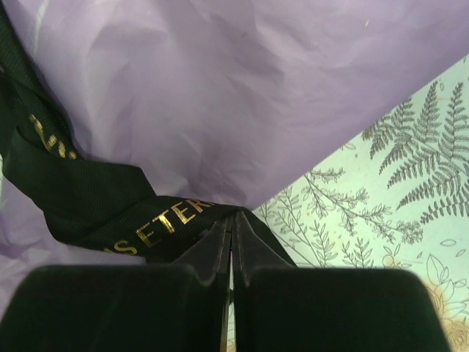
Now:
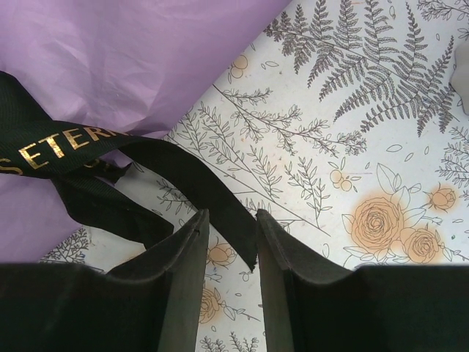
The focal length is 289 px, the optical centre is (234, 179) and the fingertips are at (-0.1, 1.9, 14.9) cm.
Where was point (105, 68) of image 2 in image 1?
[217, 160]
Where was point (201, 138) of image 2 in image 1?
[270, 207]
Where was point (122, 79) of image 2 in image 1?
[229, 171]
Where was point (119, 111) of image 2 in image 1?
[216, 195]
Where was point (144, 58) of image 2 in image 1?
[257, 159]
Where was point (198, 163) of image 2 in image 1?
[264, 229]
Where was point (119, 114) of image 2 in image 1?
[216, 197]
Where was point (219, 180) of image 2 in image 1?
[282, 248]
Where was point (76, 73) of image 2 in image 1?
[188, 160]
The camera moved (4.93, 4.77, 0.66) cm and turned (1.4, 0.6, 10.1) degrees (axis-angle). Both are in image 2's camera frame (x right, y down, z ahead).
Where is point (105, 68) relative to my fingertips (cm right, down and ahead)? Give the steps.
Same point in image 1: (217, 160)
Lens distortion: small
Without the rotation = (217, 160) rotated by (-1.4, -0.6, -10.1) degrees = (212, 171)
Shift in x = 212 - 105 = 107 px
Pixels from centre = 212 - 234 = -22 px
Depth = (focal length * move right - pixels from centre * move ahead) / shift = (289 * 4.93 - (-22) * 0.66) / 107 = (1424.77 - (-14.52)) / 107 = 1439.29 / 107 = 13.5 cm
Right of the camera = (x - centre x) * depth / focal length = (105 - 234) * 13.5 / 289 = -6.0 cm
Down from the camera = (y - centre y) * depth / focal length = (68 - 179) * 13.5 / 289 = -5.2 cm
Offset = (right, down, depth) - fingertips = (-6.0, -5.2, 13.5) - (-0.1, 1.9, 14.9) = (-5.9, -7.1, -1.4) cm
Is that point where the fingertips would close? no
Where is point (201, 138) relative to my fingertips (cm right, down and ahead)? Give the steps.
Same point in image 1: (270, 207)
Lens distortion: small
Without the rotation = (270, 207) rotated by (-1.4, -0.6, -10.1) degrees = (272, 208)
Shift in x = 272 - 201 = 71 px
Pixels from centre = 272 - 234 = 38 px
Depth = (focal length * move right - pixels from centre * move ahead) / shift = (289 * 4.93 - 38 * 0.66) / 71 = (1424.77 - 25.08) / 71 = 1399.69 / 71 = 19.7 cm
Right of the camera = (x - centre x) * depth / focal length = (201 - 234) * 19.7 / 289 = -2.2 cm
Down from the camera = (y - centre y) * depth / focal length = (138 - 179) * 19.7 / 289 = -2.8 cm
Offset = (right, down, depth) - fingertips = (-2.2, -2.8, 19.7) - (-0.1, 1.9, 14.9) = (-2.1, -4.7, 4.8) cm
Is that point where the fingertips would close? no
